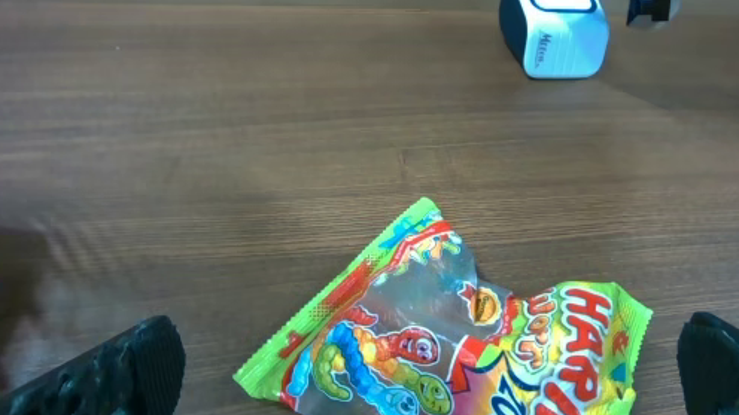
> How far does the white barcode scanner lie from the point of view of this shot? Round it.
0.46 meters
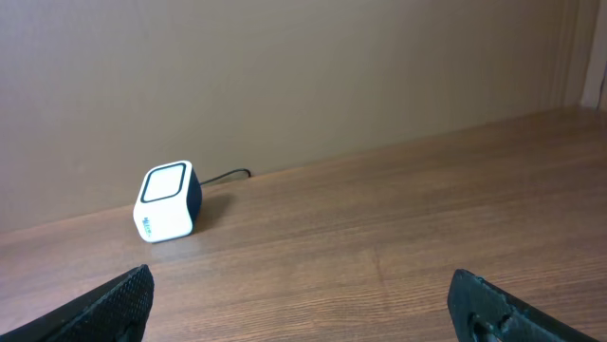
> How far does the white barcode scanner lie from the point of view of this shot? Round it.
0.48 meters
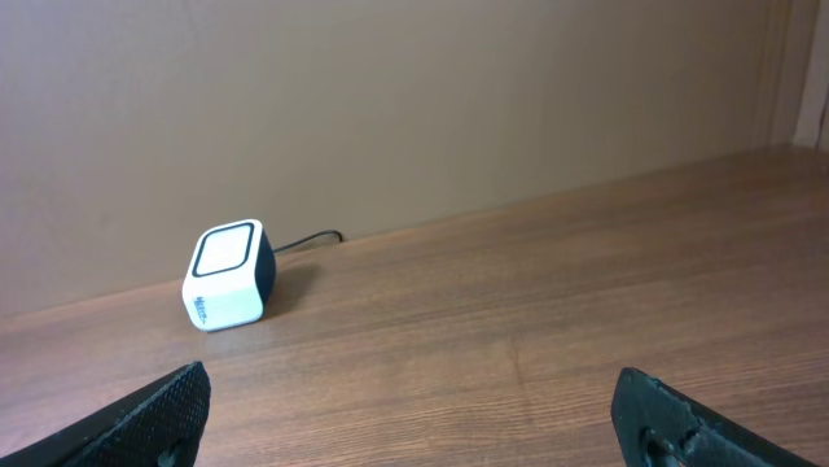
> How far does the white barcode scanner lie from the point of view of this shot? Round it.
0.48 meters
